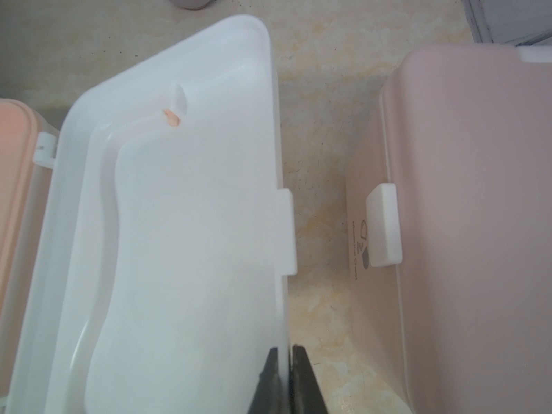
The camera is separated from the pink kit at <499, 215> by 105 millimeters.
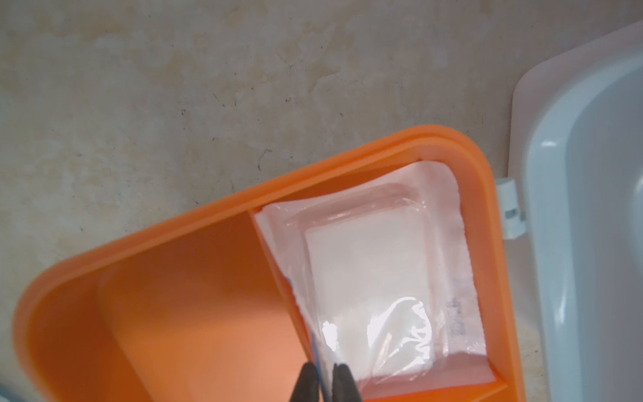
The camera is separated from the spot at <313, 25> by 190 millimeters.
